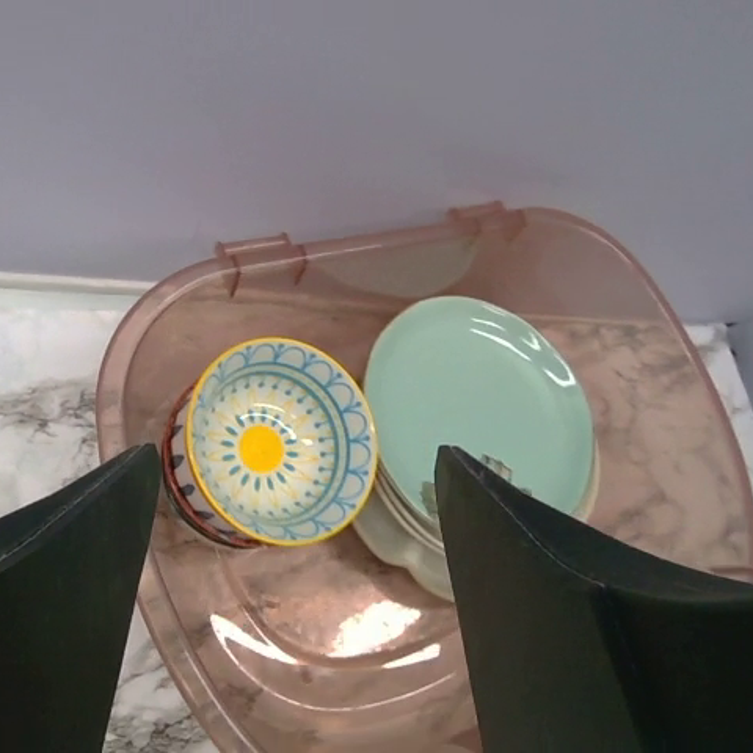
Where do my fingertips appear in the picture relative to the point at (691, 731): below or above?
In the picture, the fingertips are above the point at (691, 731).
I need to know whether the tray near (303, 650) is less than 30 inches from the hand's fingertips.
Yes
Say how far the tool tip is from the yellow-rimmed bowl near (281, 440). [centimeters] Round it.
From the fingertips, the distance to the yellow-rimmed bowl near (281, 440) comes to 26 centimeters.
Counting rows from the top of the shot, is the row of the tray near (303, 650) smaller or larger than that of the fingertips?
The row number is larger for the tray near (303, 650).
